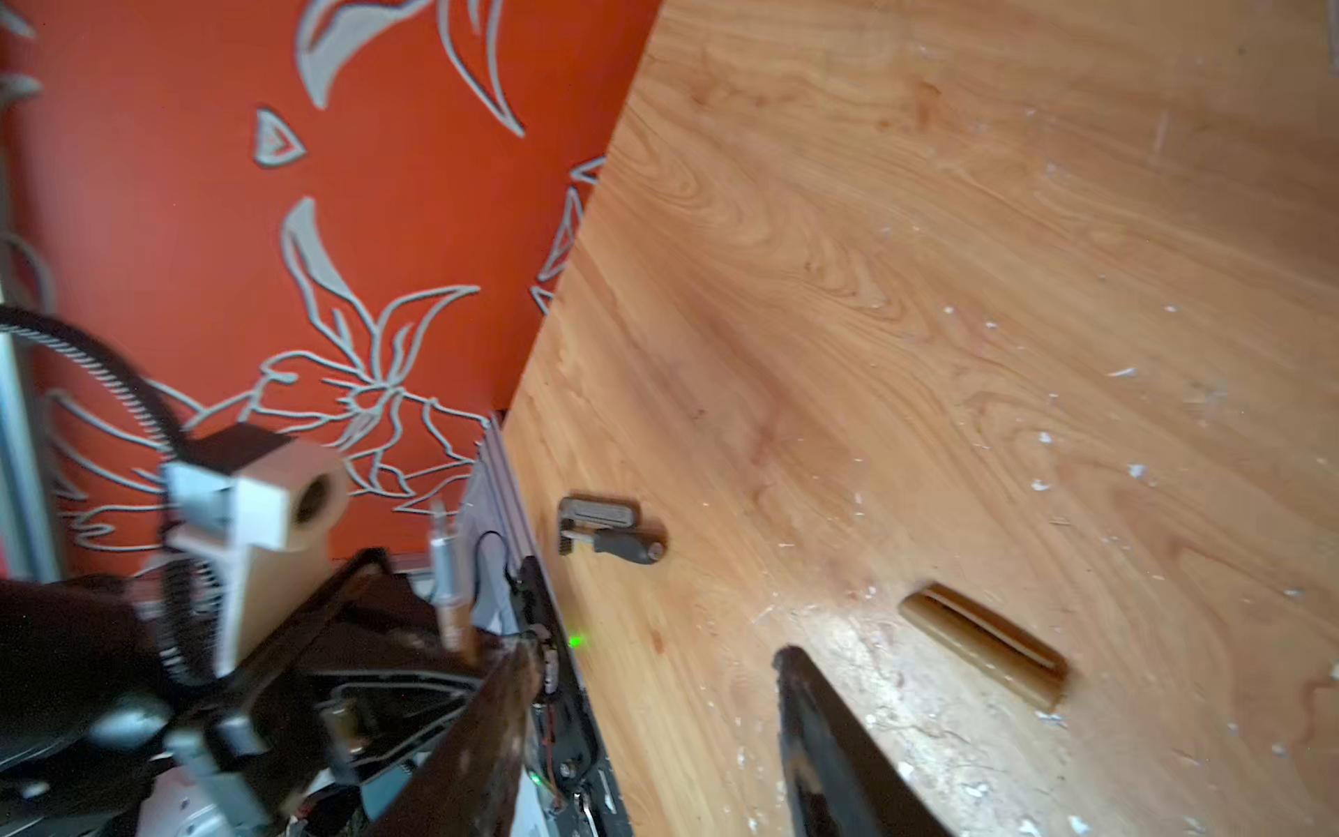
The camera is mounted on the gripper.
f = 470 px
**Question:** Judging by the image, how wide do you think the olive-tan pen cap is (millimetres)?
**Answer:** I'd estimate 23 mm.

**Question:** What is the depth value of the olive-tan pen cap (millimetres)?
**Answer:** It's roughly 190 mm from the lens.

